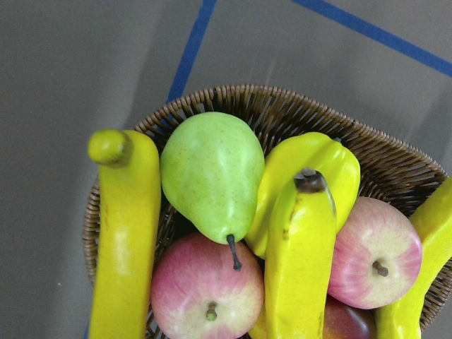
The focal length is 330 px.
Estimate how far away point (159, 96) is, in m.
0.26
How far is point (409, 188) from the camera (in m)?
0.28
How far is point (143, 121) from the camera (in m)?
0.22
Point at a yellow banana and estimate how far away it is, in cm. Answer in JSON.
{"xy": [126, 155], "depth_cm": 15.7}
